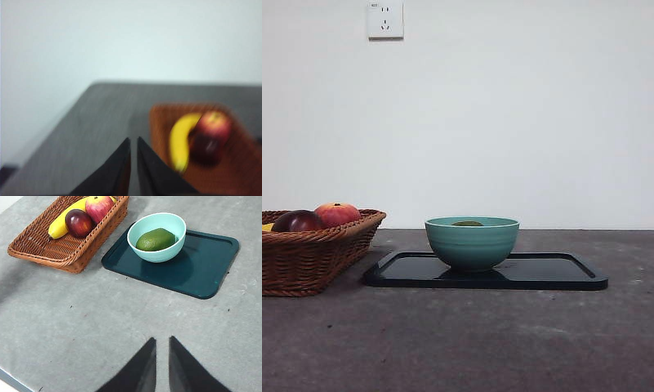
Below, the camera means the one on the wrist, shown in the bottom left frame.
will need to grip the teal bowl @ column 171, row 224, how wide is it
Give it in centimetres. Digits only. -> 11.6
